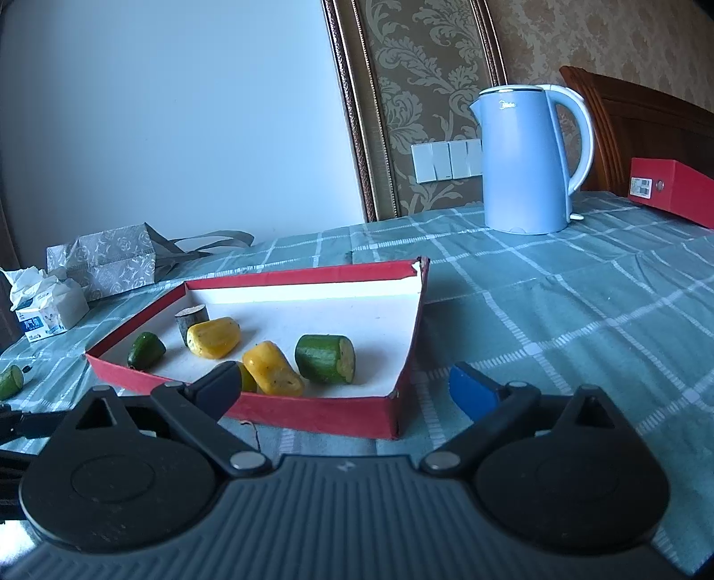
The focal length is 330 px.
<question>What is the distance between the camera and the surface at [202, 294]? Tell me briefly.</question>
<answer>The surface at [202, 294] sits 16.4 in from the camera.</answer>
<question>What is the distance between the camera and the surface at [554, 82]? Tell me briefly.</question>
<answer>The surface at [554, 82] sits 26.7 in from the camera.</answer>
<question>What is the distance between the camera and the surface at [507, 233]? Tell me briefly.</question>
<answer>The surface at [507, 233] sits 18.6 in from the camera.</answer>
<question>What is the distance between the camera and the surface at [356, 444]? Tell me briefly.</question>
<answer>The surface at [356, 444] sits 7.0 in from the camera.</answer>
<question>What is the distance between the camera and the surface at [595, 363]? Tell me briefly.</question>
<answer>The surface at [595, 363] sits 7.2 in from the camera.</answer>
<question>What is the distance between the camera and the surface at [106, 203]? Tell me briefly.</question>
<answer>The surface at [106, 203] sits 30.0 in from the camera.</answer>
